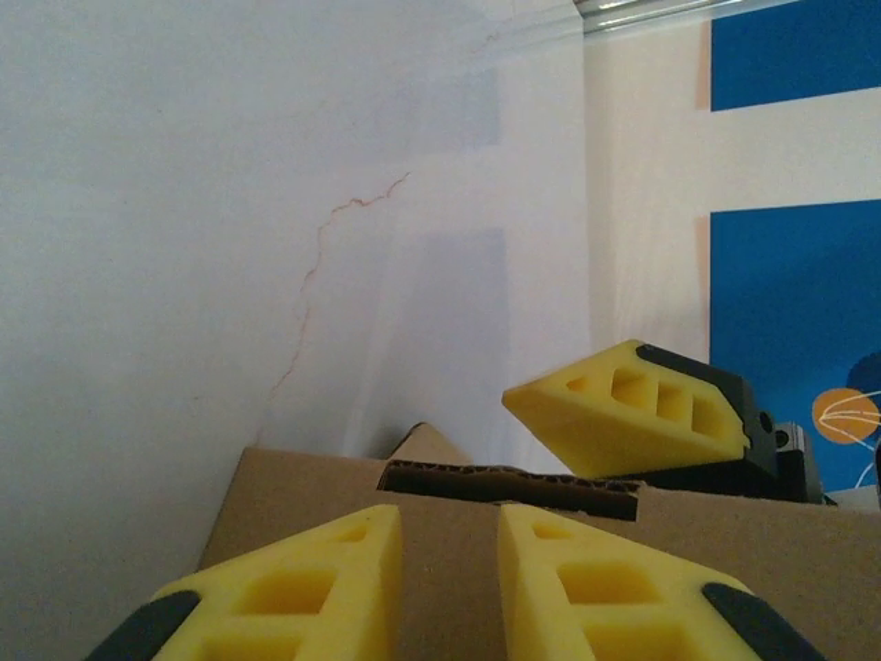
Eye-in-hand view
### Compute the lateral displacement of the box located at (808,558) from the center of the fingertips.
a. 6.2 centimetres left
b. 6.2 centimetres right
b.

